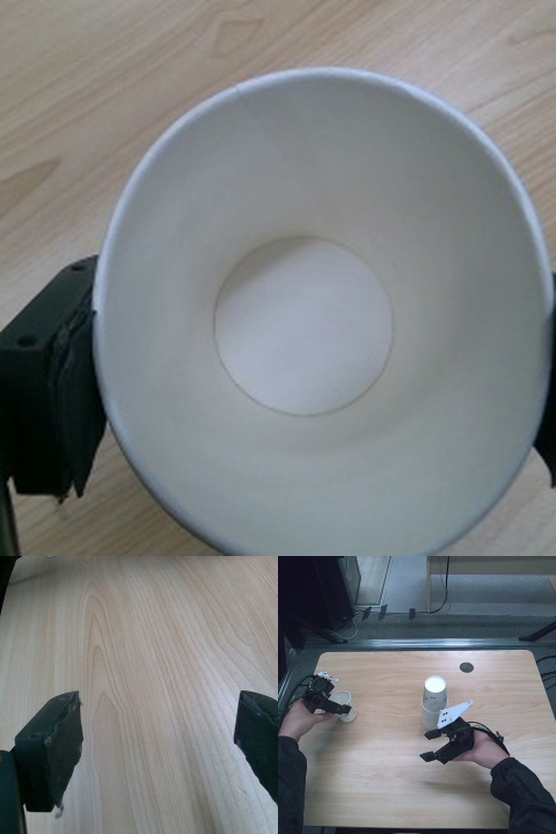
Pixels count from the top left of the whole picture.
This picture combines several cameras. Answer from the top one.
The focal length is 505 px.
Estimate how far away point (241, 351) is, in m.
0.14
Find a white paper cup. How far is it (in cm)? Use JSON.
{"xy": [320, 314], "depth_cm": 14.1}
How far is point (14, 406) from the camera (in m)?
0.07
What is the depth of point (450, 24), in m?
0.18
